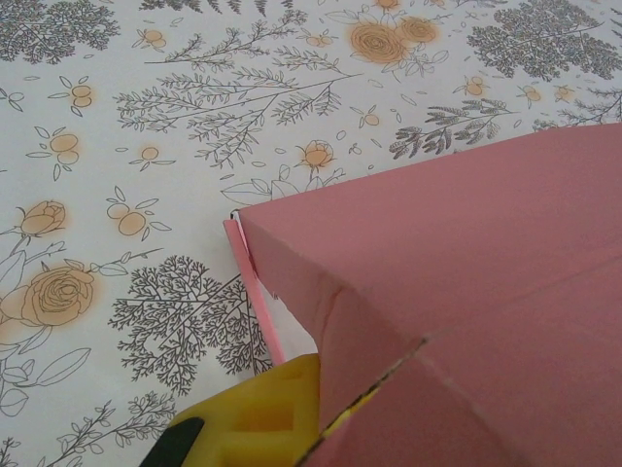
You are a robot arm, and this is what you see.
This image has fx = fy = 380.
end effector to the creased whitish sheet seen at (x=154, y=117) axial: 14.9 cm
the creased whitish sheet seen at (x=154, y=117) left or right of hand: Left
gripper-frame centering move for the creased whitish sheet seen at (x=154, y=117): Left: 9.2 cm, up: 3.9 cm
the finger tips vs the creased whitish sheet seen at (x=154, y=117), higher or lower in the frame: Lower
